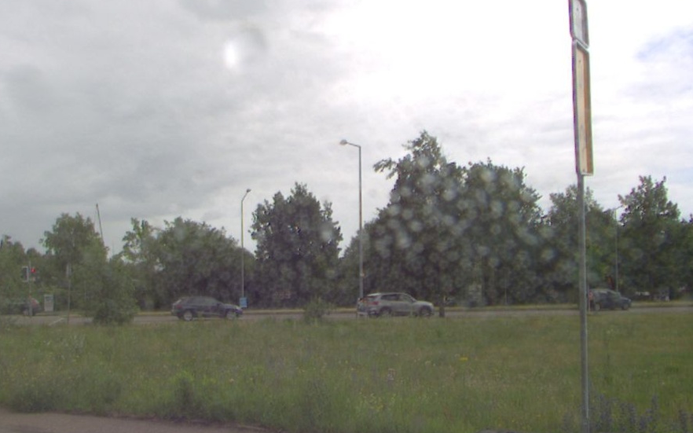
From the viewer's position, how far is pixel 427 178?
147 feet

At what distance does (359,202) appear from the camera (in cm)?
4397

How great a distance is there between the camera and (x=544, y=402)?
894cm

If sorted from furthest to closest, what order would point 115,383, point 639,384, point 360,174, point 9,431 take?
point 360,174, point 639,384, point 115,383, point 9,431

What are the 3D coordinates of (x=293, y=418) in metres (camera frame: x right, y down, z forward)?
(-0.55, 2.00, 7.81)

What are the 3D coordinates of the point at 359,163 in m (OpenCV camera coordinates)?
(0.65, -2.83, 44.16)

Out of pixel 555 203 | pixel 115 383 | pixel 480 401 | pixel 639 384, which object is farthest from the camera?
pixel 555 203

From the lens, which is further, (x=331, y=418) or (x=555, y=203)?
(x=555, y=203)

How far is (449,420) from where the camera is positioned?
6856 mm

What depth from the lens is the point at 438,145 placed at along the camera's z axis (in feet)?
155

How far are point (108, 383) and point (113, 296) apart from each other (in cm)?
2273

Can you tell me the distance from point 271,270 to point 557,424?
62.9 metres

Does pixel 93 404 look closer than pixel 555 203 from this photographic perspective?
Yes

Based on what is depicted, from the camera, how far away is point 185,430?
778 cm

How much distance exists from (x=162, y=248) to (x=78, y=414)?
55830 millimetres

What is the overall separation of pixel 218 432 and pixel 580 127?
14.7 feet

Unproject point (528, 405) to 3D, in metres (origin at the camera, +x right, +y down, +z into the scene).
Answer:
(2.11, 2.12, 9.13)

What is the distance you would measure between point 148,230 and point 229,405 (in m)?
61.2

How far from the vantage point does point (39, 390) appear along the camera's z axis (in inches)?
357

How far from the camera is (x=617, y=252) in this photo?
82.9 metres

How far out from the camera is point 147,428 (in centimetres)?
784

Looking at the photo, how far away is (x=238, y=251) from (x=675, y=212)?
44693mm

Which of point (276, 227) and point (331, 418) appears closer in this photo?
point (331, 418)
